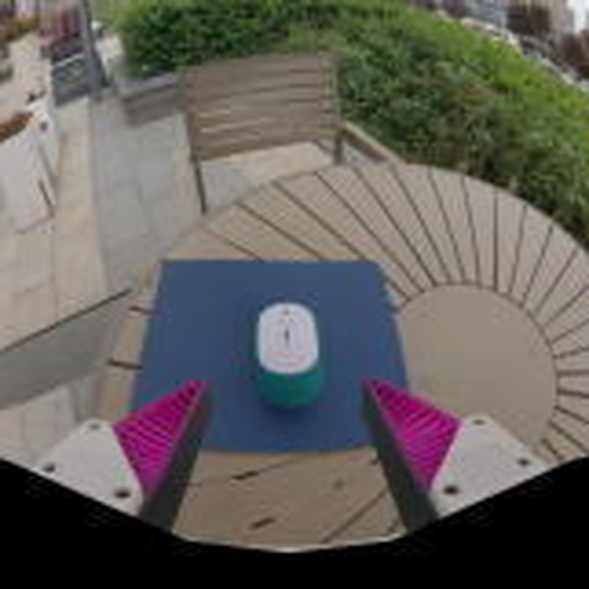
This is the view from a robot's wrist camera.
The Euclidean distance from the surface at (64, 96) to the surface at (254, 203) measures 4645 mm.
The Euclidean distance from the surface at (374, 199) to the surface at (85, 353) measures 1165 mm.
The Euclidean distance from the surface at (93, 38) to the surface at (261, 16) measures 2238 mm.
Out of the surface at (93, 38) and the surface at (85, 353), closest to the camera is the surface at (85, 353).
